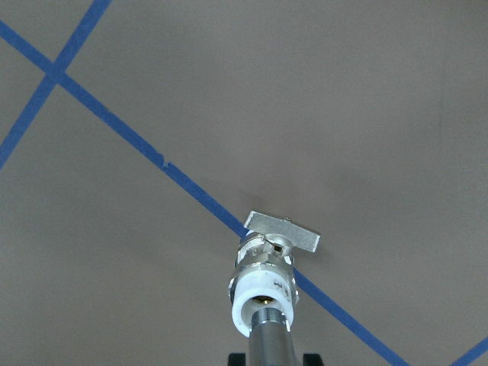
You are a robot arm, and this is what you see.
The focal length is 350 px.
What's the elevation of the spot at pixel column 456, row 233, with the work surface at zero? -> 0 mm
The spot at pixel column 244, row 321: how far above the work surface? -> 92 mm
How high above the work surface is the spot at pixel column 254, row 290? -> 85 mm
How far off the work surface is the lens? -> 262 mm
